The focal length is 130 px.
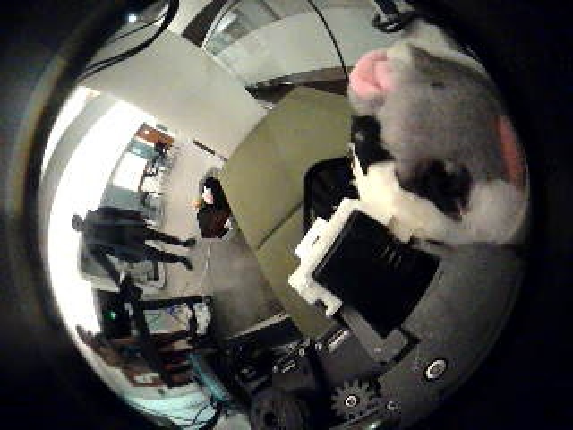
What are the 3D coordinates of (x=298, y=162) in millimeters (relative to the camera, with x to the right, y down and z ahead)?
(56, -187, 489)

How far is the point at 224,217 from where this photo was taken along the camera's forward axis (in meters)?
0.969

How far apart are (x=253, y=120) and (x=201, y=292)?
193.0 cm

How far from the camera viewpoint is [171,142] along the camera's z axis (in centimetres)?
479.3

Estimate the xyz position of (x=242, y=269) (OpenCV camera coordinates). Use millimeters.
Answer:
(-352, 504, 1081)

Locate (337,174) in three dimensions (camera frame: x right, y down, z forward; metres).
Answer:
(0.136, -0.093, 0.318)

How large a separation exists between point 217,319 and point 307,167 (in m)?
1.705

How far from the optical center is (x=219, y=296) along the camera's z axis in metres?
1.169

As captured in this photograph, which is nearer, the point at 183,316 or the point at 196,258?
the point at 183,316

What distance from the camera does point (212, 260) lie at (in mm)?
1331

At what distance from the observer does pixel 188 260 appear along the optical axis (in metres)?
1.644

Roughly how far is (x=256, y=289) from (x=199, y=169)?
2.297 metres

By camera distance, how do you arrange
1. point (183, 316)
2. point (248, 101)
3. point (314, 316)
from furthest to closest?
point (183, 316) → point (248, 101) → point (314, 316)

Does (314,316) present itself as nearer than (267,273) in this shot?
Yes

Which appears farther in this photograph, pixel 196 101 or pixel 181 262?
pixel 181 262

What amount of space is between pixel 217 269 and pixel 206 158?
1928mm

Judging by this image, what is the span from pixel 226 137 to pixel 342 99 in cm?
80.4

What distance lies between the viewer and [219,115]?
71.7 centimetres

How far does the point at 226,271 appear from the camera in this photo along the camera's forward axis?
1.180 meters

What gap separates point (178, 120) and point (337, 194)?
3.212ft

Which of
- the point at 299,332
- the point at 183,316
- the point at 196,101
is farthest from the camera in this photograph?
the point at 183,316

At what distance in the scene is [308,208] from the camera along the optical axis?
0.299m

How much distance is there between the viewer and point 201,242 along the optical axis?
5.015ft
